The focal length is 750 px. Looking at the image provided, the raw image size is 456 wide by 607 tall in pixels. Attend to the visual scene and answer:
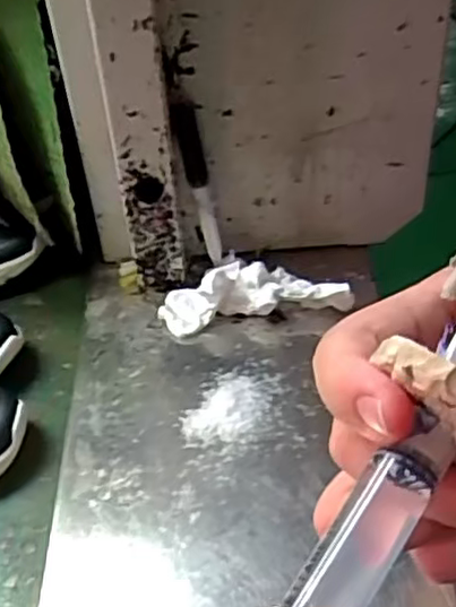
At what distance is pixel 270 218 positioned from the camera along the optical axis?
2.006ft

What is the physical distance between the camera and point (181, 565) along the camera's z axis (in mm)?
426

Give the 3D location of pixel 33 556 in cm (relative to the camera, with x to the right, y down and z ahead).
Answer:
(-12.5, 16.3, 46.8)

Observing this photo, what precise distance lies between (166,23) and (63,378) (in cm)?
26.5

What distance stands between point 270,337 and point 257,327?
0.014m

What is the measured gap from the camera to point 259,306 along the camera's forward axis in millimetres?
567

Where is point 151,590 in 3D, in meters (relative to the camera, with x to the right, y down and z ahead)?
(-0.044, 0.164, 0.414)

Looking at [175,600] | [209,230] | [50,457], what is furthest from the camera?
[209,230]

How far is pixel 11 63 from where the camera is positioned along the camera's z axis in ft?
1.737

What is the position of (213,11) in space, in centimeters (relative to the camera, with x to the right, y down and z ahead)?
(-1.0, -18.7, 50.4)

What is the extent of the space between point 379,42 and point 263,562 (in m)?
0.349

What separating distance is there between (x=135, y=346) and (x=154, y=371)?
0.103 feet

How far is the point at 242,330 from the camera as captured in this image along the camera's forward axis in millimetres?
578

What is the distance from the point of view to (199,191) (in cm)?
56.9

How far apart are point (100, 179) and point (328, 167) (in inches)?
6.83

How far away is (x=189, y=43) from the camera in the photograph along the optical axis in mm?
518

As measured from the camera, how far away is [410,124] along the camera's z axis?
22.30 inches

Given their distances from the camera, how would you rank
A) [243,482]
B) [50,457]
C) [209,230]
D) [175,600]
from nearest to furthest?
[175,600], [243,482], [50,457], [209,230]

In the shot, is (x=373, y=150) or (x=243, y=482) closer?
(x=243, y=482)

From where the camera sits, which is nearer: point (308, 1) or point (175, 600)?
point (175, 600)

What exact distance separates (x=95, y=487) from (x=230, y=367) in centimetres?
13.2

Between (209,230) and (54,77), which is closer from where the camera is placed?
(54,77)

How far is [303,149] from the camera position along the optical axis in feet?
1.887
